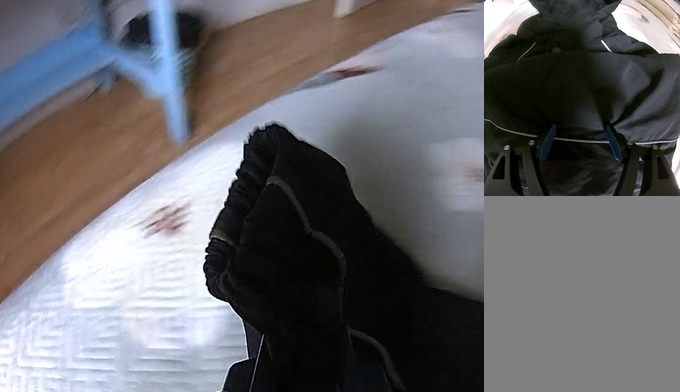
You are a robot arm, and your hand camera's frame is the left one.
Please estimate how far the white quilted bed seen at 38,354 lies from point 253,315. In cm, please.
About 20.7 centimeters.
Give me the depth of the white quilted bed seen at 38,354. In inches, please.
About 8.5 inches.
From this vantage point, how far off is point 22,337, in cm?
About 22.3 centimeters.
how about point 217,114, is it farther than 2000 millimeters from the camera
No.
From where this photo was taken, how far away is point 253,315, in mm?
About 96 millimeters.
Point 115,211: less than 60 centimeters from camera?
Yes.
